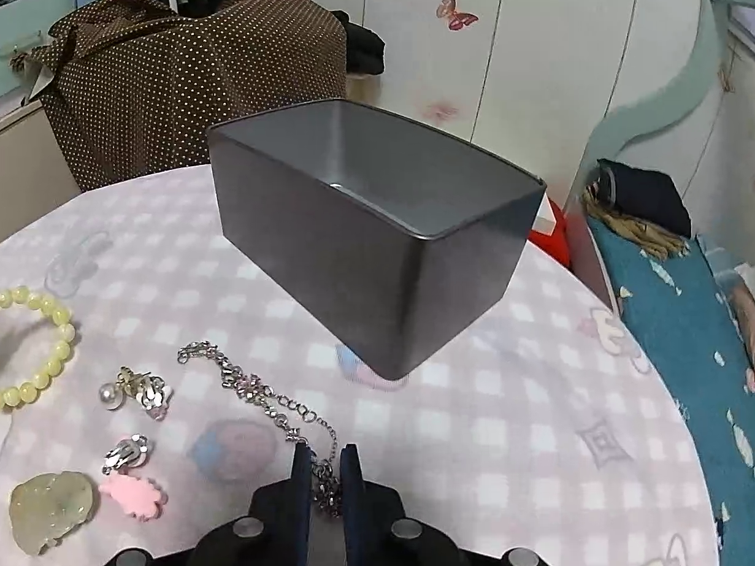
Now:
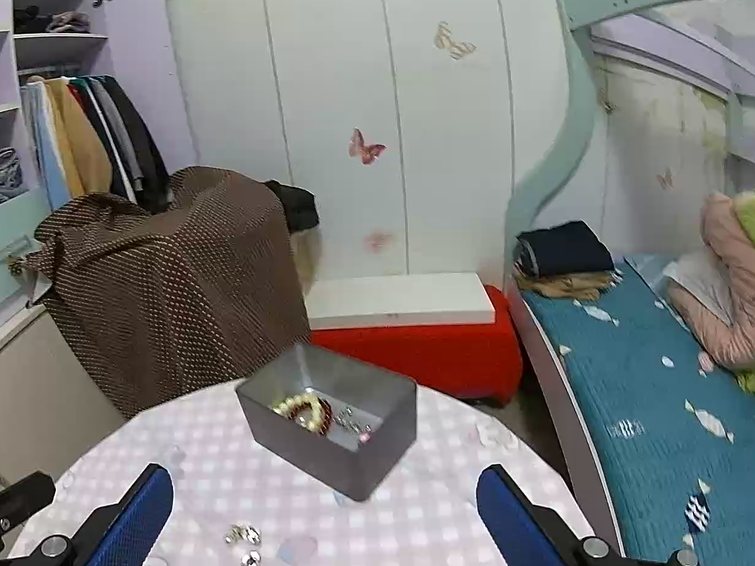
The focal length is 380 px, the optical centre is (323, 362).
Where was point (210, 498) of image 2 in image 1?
[115, 314]
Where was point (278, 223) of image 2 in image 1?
[336, 48]
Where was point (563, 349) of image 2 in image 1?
[624, 292]
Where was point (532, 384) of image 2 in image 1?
hidden
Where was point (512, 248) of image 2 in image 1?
[588, 170]
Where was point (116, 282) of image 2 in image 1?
[123, 71]
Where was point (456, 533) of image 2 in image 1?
[558, 496]
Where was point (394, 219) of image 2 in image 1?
[467, 95]
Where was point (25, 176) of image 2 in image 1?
out of view
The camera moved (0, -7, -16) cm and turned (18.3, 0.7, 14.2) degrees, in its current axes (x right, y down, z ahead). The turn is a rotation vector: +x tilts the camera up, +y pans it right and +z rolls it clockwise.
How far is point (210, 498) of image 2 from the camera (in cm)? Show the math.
Same point in image 1: (115, 314)
Lens distortion: too large to triangulate
Estimated depth ≈ 32.8 cm
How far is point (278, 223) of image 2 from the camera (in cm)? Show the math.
Same point in image 1: (336, 48)
Lens distortion: too large to triangulate
Estimated depth ≈ 97.4 cm
